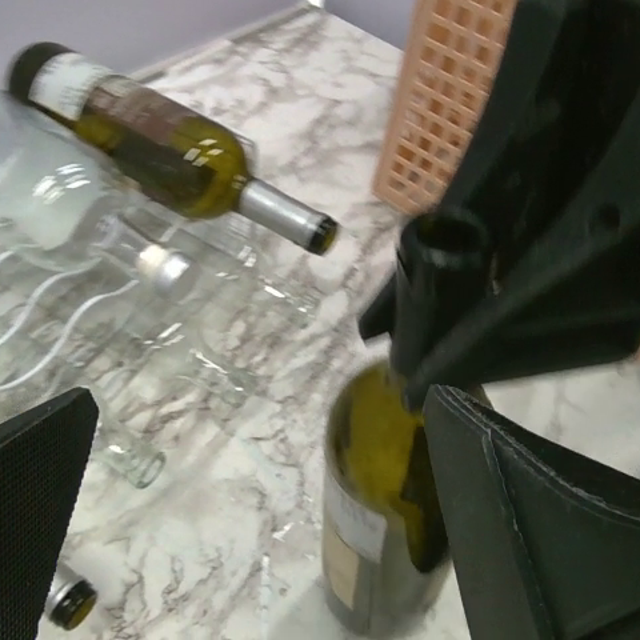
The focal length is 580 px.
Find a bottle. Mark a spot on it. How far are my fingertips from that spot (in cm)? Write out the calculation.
Where the fingertips would meet: at (258, 400), depth: about 14.9 cm
Bottle: at (174, 150), depth: about 40.6 cm
Forward = object depth - fingertip depth = 40.6 - 14.9 = 25.7 cm
Right of the fingertips: about -7.2 cm
Down from the fingertips: about -14.3 cm
Straight-line distance = sqrt(forward^2 + right^2 + down^2) = sqrt(25.7^2 + (-7.2)^2 + (-14.3)^2) = 30.3 cm
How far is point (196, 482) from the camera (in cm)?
43.9
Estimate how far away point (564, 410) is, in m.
0.500
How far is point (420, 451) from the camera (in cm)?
22.6
